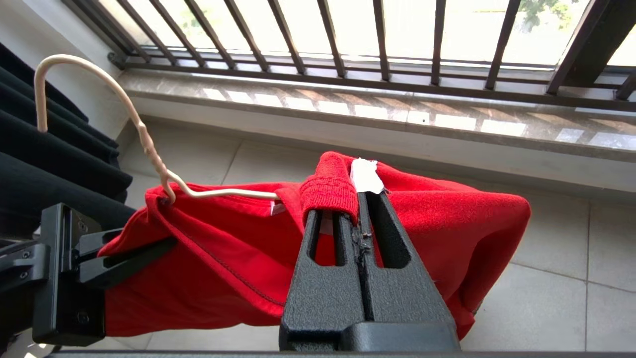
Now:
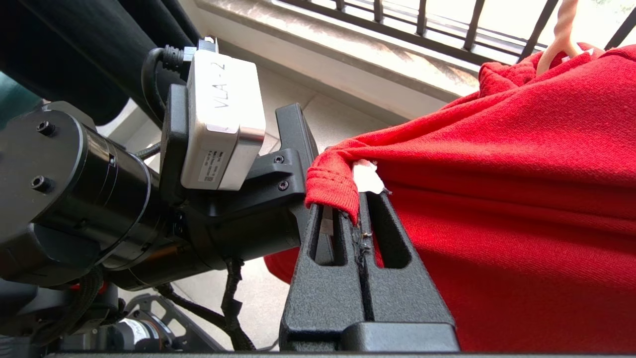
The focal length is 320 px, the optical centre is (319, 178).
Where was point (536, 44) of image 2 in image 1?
[386, 61]
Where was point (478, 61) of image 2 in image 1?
[352, 84]
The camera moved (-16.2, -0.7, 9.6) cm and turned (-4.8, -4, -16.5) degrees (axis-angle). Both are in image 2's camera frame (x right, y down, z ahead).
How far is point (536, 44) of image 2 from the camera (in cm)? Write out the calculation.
Same point in image 1: (386, 61)
Lens distortion: small
With the camera's turn undone = (386, 61) rotated by (4.8, 4, 16.5) degrees = (448, 56)
Parallax in x = 448 - 536 = -88 px
Pixels from centre = 448 - 319 = 129 px
Depth = (focal length * move right - pixels from centre * move ahead) / parallax = (320 * (-16.2) - 129 * 9.6) / (-88) = (-5184 - 1238.4) / (-88) = -6422.4 / (-88) = 73.0 cm
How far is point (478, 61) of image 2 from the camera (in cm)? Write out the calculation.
Same point in image 1: (352, 84)
Lens distortion: small
With the camera's turn undone = (352, 84) rotated by (4.8, 4, 16.5) degrees = (406, 70)
Parallax in x = 406 - 478 = -72 px
Pixels from centre = 406 - 319 = 87 px
Depth = (focal length * move right - pixels from centre * move ahead) / parallax = (320 * (-16.2) - 87 * 9.6) / (-72) = (-5184 - 835.2) / (-72) = -6019.2 / (-72) = 83.6 cm
